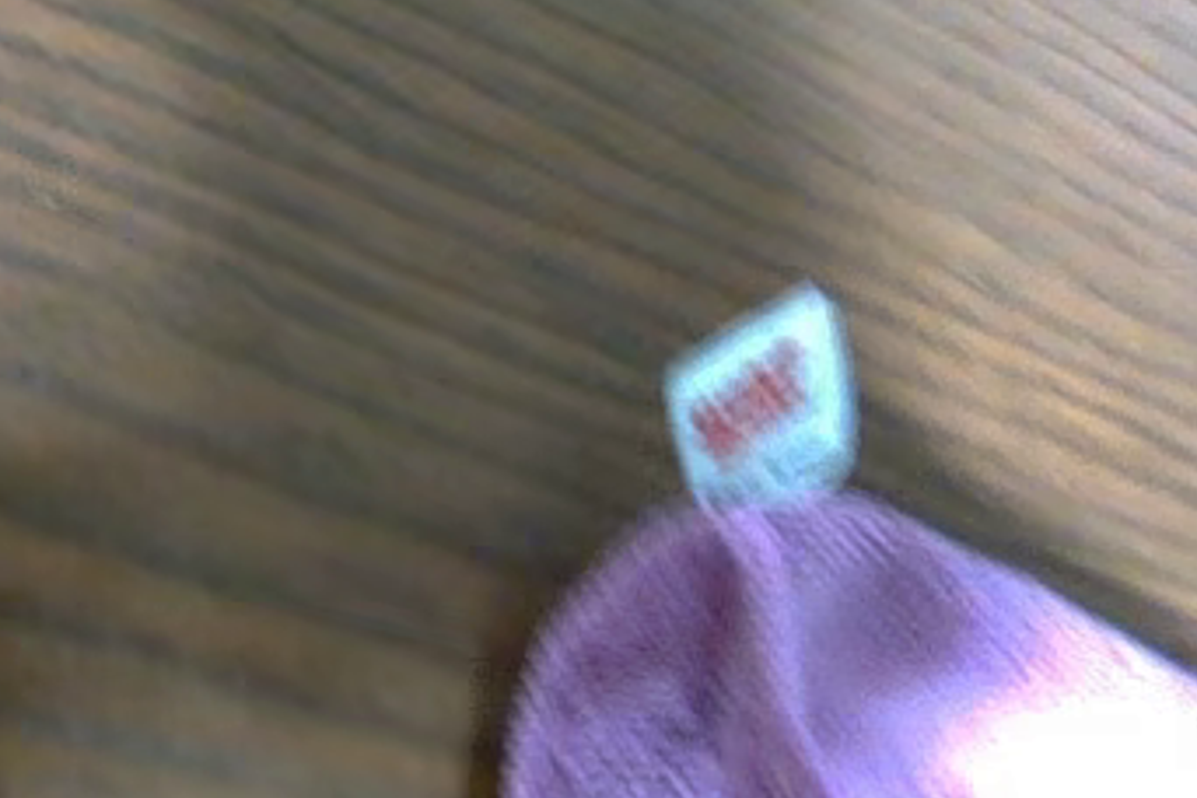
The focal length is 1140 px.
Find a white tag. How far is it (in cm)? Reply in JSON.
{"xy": [761, 400], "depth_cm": 14.9}
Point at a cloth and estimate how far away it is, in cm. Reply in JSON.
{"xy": [855, 757], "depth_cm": 14.9}
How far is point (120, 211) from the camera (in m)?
0.12
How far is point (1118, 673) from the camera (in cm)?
16.7
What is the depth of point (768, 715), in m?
0.14
